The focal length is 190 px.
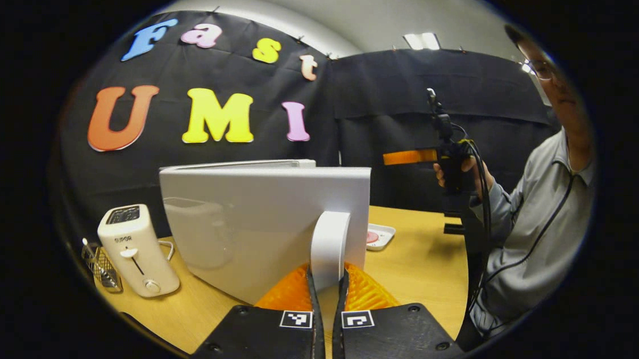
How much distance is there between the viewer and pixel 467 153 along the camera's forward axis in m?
0.287

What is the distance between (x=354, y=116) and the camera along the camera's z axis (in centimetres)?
120.1

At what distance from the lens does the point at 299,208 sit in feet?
0.447

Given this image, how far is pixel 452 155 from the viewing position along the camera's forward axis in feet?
1.003

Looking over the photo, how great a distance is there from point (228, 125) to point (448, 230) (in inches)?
37.54

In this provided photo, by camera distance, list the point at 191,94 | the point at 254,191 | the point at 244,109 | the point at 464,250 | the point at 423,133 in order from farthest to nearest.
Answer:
1. the point at 423,133
2. the point at 244,109
3. the point at 191,94
4. the point at 464,250
5. the point at 254,191

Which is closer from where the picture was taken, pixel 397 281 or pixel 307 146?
pixel 397 281

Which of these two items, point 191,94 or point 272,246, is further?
point 191,94

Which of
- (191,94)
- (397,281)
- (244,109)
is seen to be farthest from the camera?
(244,109)

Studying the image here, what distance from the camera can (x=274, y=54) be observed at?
0.835 meters

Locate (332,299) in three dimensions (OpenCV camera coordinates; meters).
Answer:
(0.008, 0.102, 0.108)

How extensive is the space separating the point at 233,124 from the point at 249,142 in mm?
128

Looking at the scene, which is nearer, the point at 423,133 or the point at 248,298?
the point at 248,298

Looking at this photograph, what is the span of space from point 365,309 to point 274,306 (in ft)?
0.163

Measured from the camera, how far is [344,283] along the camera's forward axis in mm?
97

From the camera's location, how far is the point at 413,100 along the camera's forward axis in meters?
0.959

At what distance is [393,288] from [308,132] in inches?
40.10

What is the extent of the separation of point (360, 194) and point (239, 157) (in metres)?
0.741

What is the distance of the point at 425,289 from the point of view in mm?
222

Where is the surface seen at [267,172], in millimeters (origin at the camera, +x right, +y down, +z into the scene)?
(-41, -6, 138)

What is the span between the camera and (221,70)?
614mm

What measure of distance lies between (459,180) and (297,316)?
1.336 ft

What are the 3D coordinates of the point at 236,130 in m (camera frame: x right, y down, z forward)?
(-0.373, -0.252, 0.730)
